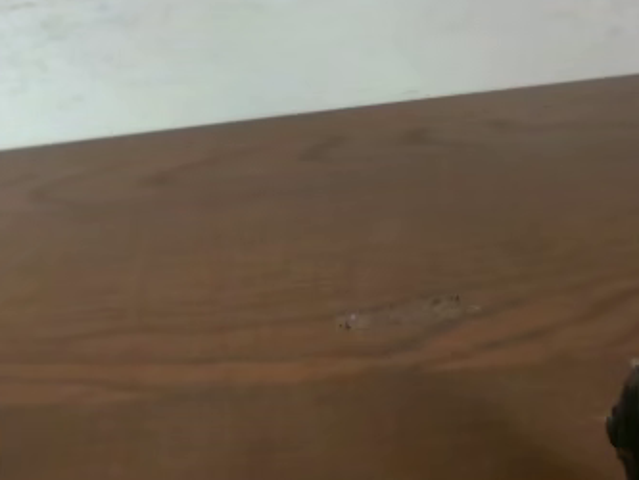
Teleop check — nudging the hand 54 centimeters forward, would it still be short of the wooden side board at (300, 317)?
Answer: no
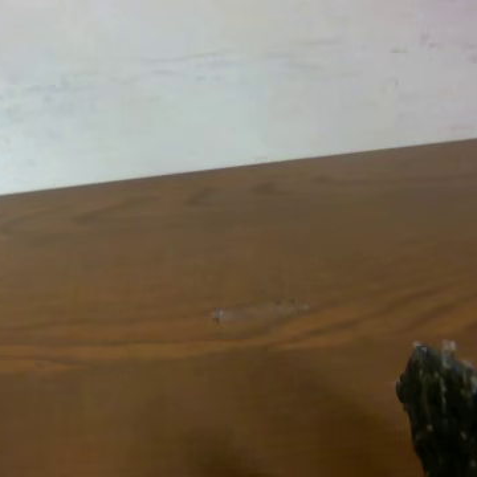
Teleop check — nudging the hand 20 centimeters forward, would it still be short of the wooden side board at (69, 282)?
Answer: yes
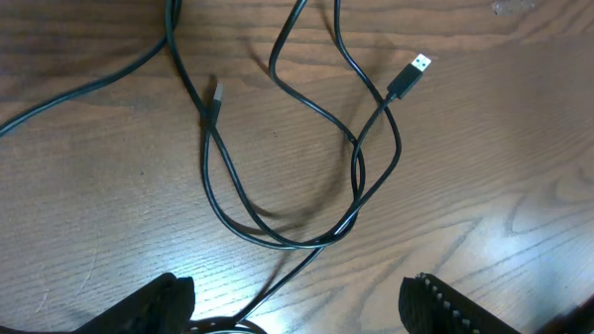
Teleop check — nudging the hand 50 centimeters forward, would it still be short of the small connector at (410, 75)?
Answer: no
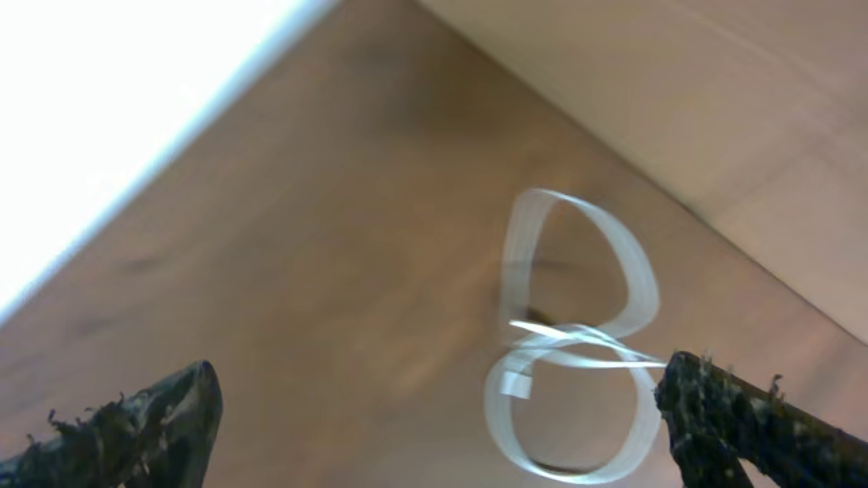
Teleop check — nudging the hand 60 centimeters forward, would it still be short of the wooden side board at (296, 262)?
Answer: no
